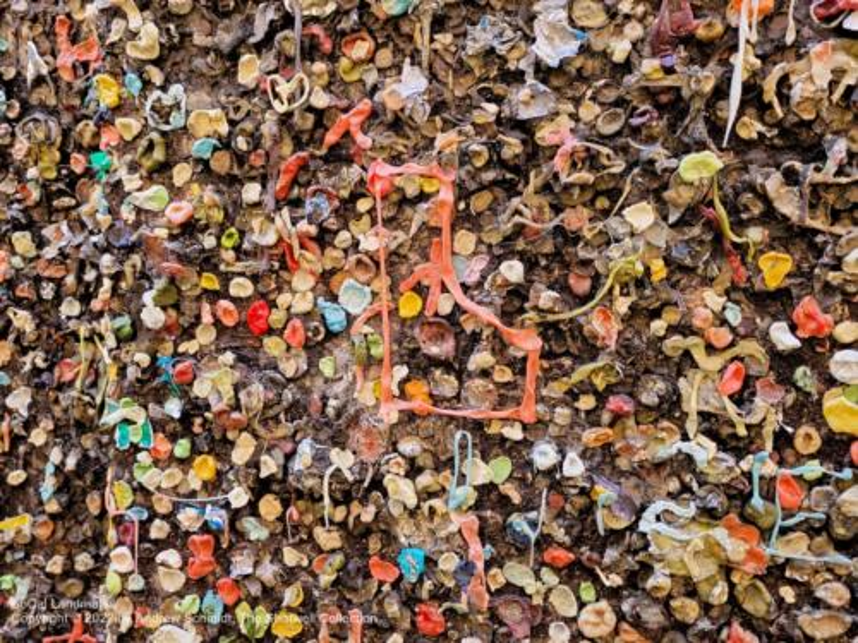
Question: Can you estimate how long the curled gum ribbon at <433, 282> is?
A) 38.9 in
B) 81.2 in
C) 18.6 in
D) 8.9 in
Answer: D)

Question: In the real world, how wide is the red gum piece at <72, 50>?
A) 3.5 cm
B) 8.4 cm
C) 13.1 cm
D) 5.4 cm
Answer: A)

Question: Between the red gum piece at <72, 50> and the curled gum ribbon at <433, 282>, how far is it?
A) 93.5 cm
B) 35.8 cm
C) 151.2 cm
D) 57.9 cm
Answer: B)

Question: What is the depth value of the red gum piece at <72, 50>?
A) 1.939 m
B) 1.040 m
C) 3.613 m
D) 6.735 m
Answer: B)

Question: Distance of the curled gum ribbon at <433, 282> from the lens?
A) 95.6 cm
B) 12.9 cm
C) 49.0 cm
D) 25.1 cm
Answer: A)

